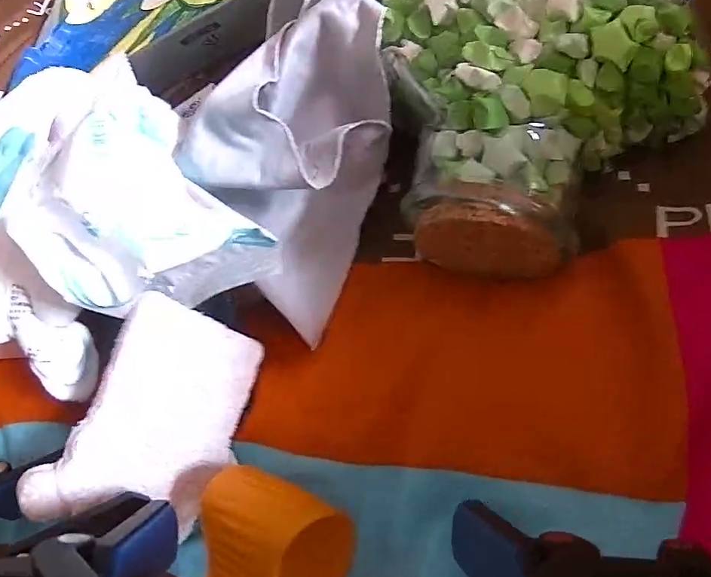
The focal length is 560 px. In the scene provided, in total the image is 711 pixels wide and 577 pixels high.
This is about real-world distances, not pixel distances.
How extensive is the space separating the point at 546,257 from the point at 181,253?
0.344ft

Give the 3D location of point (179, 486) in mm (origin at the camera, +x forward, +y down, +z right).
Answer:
(166, 63, -57)

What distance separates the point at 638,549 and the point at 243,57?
285mm

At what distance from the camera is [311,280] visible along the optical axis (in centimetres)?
19.6

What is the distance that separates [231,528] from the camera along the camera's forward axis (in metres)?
0.144

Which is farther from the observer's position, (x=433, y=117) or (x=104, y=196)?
(x=433, y=117)

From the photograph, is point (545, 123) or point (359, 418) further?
point (359, 418)

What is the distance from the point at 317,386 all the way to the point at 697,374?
12.1 cm

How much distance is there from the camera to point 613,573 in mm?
75

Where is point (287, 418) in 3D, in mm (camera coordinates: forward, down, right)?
(187, 44, -23)

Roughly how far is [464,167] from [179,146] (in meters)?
0.099

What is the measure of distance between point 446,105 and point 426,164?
0.021 meters

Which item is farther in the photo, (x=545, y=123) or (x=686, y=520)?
(x=545, y=123)

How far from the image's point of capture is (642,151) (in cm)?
17.3

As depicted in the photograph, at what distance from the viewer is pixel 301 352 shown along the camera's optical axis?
19.6 cm

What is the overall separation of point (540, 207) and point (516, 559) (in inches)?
3.65

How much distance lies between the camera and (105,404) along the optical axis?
0.157m

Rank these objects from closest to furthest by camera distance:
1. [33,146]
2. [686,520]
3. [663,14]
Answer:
[686,520], [663,14], [33,146]

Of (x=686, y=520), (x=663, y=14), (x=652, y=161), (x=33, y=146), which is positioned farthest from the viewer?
(x=33, y=146)

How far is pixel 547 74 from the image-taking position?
0.153 metres

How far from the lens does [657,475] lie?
0.126 m

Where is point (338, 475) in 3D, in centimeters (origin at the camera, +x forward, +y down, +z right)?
(17.1, 5.9, -0.5)

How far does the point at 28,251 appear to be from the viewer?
15.3cm
